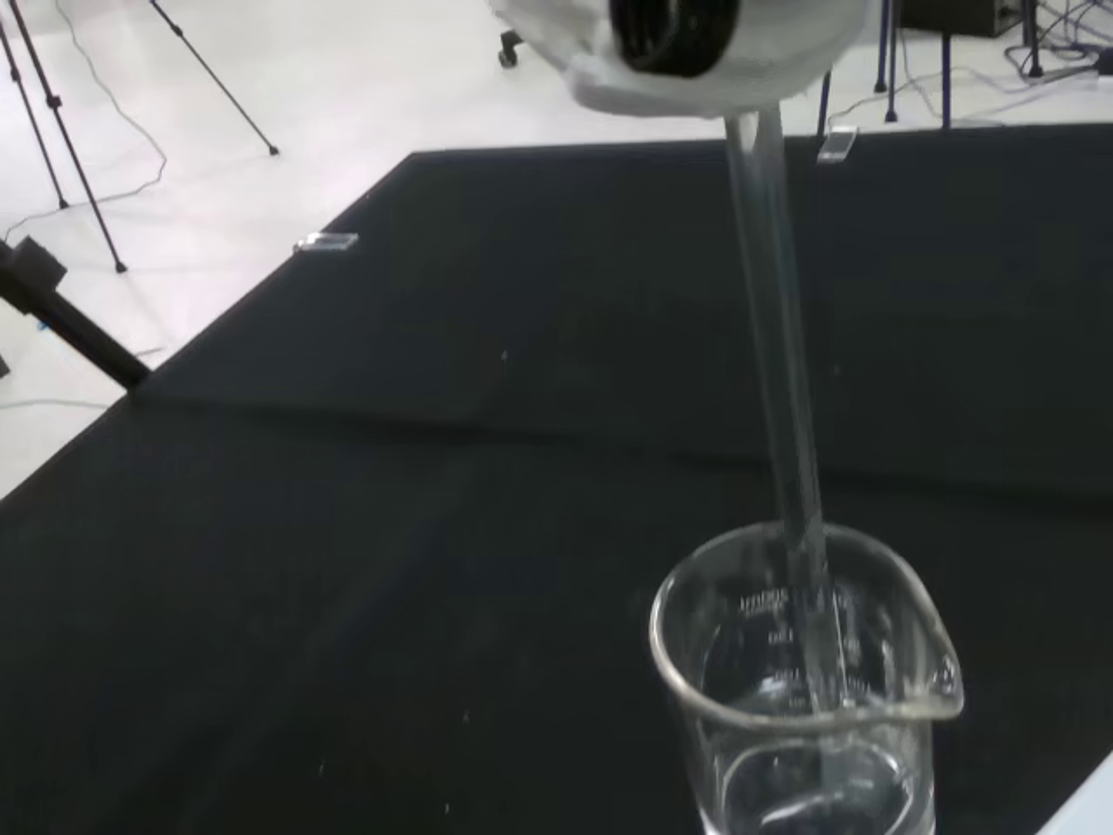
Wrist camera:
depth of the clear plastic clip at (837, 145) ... 689 mm.
